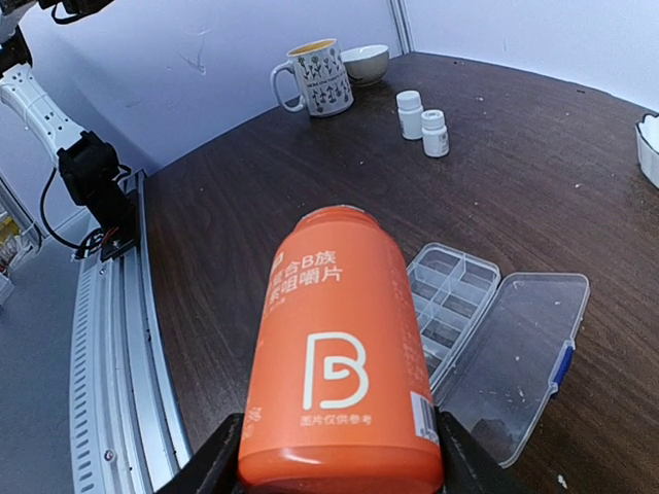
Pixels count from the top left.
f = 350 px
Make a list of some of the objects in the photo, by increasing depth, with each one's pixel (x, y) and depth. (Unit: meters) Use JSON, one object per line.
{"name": "small white bottle", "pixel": [435, 131], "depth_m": 0.365}
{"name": "small white bottle", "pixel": [410, 110], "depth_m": 0.404}
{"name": "white patterned mug", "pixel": [317, 67], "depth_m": 0.500}
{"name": "white bowl", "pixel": [367, 65], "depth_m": 0.590}

